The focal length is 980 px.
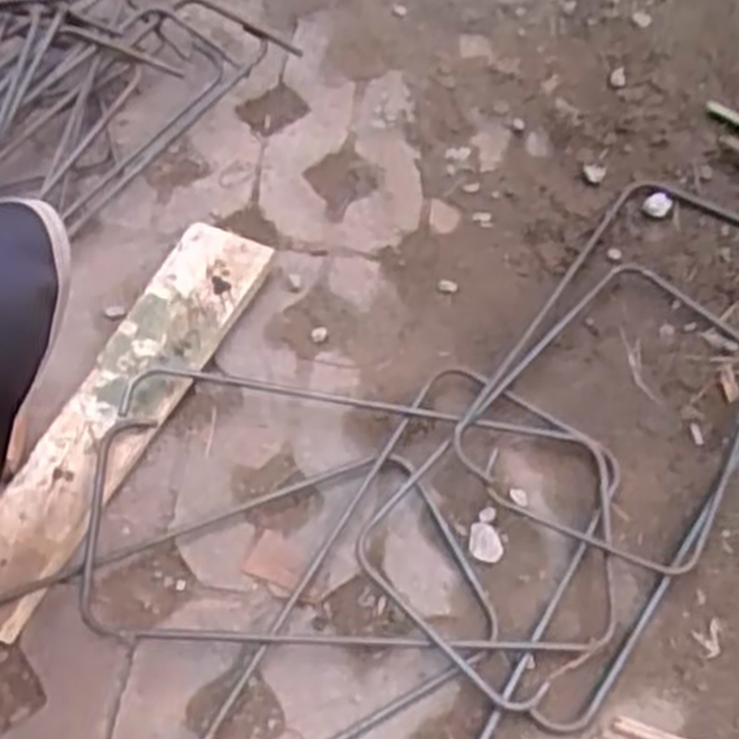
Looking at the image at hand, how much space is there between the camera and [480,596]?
0.667m

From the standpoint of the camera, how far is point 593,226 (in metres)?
0.824

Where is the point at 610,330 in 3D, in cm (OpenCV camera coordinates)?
(19.2, -3.1, 77.8)

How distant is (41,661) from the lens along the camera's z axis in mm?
656

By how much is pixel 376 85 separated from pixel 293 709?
559mm

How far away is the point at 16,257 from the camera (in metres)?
0.413

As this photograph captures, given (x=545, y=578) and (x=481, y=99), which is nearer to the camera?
(x=545, y=578)

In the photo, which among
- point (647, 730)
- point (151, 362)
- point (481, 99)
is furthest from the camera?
point (481, 99)

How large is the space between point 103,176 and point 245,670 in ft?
1.453

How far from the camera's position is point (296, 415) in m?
0.736

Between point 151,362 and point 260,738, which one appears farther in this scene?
point 151,362

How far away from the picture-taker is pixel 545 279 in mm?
800

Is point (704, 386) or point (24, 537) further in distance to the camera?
point (704, 386)

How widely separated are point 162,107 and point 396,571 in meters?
0.492

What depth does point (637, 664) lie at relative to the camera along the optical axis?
646 mm

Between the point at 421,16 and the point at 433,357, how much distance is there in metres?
0.378

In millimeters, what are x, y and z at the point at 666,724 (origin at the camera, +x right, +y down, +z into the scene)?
(192, 229, 627)

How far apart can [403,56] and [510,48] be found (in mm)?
102

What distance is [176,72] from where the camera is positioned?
0.873 meters

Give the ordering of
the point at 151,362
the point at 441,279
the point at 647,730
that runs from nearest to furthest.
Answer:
the point at 647,730 < the point at 151,362 < the point at 441,279

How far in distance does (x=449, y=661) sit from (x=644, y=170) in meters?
0.465

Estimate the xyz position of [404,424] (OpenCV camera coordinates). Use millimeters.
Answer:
(26, 40, 717)

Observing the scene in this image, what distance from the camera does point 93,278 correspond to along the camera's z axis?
2.660 ft
